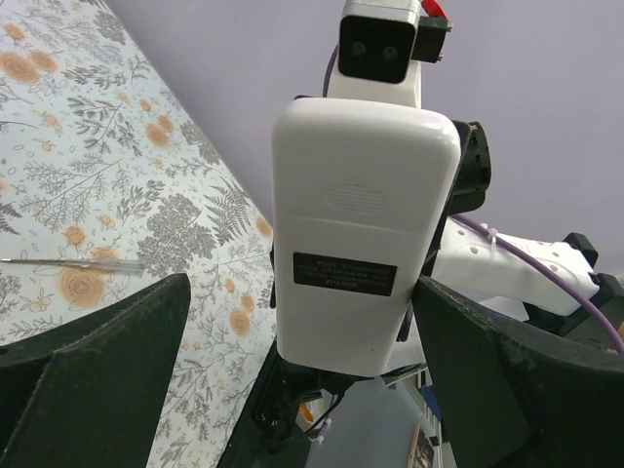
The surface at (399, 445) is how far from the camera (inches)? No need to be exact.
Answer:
30 in
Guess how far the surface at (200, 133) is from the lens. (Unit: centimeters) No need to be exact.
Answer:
67 cm
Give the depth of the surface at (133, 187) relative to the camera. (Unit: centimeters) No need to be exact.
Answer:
49 cm
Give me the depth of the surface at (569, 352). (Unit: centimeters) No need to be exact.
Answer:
8 cm
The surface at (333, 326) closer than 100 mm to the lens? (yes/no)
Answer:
no
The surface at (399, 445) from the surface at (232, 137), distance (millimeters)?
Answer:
684 mm
